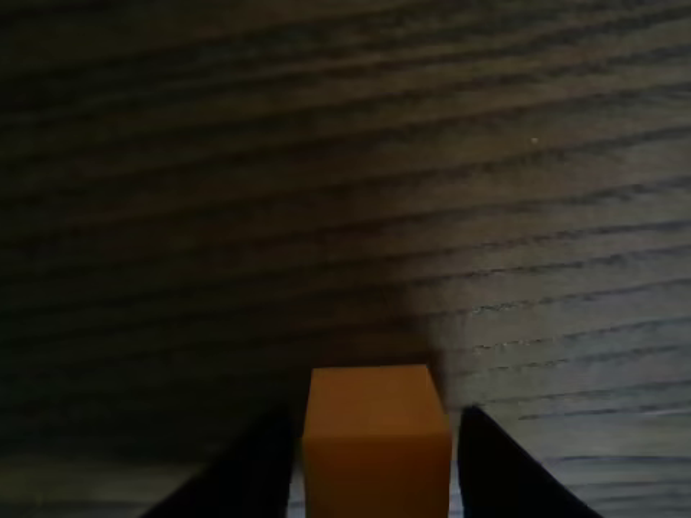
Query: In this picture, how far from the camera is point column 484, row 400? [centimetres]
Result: From where the picture was taken, point column 484, row 400 is about 11.1cm away.
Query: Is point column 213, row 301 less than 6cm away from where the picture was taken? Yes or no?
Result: no
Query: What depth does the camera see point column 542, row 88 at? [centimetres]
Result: The camera sees point column 542, row 88 at a depth of 9.7cm.
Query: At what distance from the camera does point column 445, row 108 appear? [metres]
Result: Looking through the camera, point column 445, row 108 is about 0.097m away.
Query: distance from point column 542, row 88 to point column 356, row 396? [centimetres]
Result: Point column 542, row 88 and point column 356, row 396 are 7.5cm apart.
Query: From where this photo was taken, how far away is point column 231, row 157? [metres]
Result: Looking through the camera, point column 231, row 157 is about 0.098m away.
